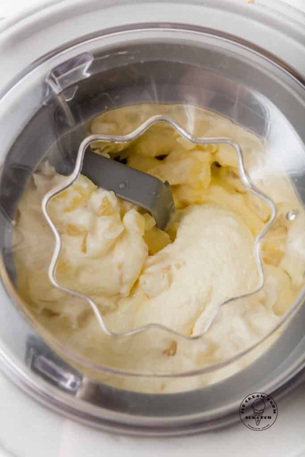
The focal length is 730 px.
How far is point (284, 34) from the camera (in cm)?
41.1
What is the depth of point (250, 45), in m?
0.411
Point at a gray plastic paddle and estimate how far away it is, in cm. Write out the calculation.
Position in the image: (131, 185)
Edge pixels: (84, 158), (173, 210)
Span in pixels = sqrt((173 - 84)**2 + (210 - 158)**2) = 103 px
Actual span ~ 5.8 cm
Distance from the camera = focal length * actual span / span in pixels = 730 * 5.8 / 103 = 41.1 cm
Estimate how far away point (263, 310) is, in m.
0.396
